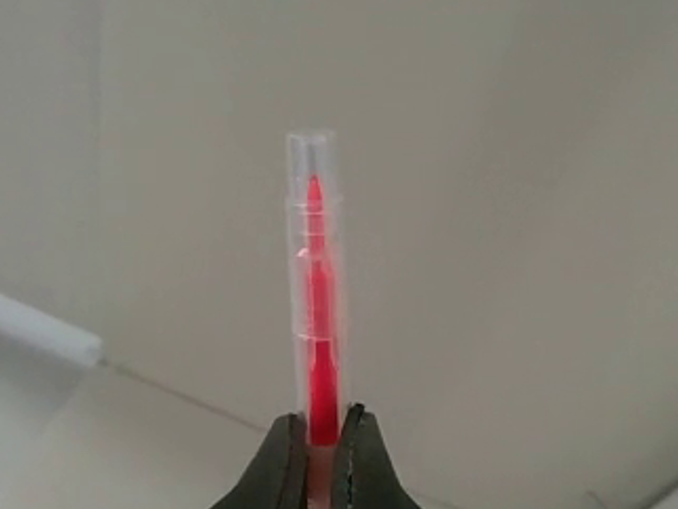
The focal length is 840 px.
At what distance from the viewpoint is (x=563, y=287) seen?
59.9cm

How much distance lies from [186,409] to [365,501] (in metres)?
0.82

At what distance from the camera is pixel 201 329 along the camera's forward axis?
80.2 cm

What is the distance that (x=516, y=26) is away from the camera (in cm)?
47.7

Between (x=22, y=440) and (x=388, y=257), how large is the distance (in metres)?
0.44

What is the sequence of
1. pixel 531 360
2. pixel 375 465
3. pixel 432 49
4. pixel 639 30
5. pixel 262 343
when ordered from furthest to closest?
pixel 262 343
pixel 531 360
pixel 432 49
pixel 639 30
pixel 375 465

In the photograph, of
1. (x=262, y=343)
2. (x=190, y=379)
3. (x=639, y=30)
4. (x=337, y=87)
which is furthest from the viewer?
(x=190, y=379)

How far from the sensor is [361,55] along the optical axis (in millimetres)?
528

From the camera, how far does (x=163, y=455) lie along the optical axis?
2.789ft

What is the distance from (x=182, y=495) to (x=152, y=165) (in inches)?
13.79

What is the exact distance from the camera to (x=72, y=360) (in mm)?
900

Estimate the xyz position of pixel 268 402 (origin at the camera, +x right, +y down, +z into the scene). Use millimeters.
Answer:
(-73, 154, 854)

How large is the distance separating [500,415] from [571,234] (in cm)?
23.1

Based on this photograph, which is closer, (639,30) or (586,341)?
(639,30)

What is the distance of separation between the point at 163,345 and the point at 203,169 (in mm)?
267

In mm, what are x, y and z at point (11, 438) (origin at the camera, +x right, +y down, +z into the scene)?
(-328, 185, 827)

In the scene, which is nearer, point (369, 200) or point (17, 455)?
point (369, 200)

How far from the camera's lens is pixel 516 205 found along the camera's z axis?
564mm

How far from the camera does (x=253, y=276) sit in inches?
28.23

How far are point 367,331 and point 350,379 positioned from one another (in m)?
0.08

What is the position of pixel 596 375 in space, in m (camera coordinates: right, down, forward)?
(0.206, 0.097, 0.653)

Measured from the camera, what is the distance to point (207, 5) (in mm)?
544

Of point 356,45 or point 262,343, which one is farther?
point 262,343
